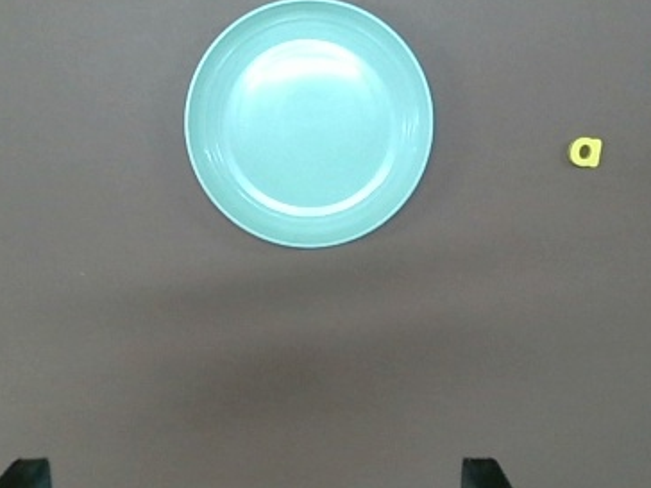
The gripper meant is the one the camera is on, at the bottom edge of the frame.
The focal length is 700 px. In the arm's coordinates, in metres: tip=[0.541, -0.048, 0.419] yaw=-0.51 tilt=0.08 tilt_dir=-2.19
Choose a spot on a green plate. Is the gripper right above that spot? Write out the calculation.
Green plate: at (310, 100)
Where the gripper would land: (294, 203)
Gap right in the picture ≈ 0.015 m
Gap up in the picture ≈ 0.084 m
Picture right, in the arm's axes = (cos(yaw), sin(yaw)) = (cos(-0.51), sin(-0.51)) = (0.873, -0.488)
Picture up, in the arm's axes = (-sin(yaw), cos(yaw)) = (0.488, 0.873)
Move = gap right × picture right + gap up × picture up = 0.015 × (0.873, -0.488) + 0.084 × (0.488, 0.873) = (0.054, 0.066) m
New position = tip + move = (0.541, -0.048) + (0.054, 0.066) = (0.595, 0.018) m
Length of the move = √(0.054² + 0.066²) = 0.085 m
Lined up (within 0.02 m)? 0.085 ≥ 0.02, so no
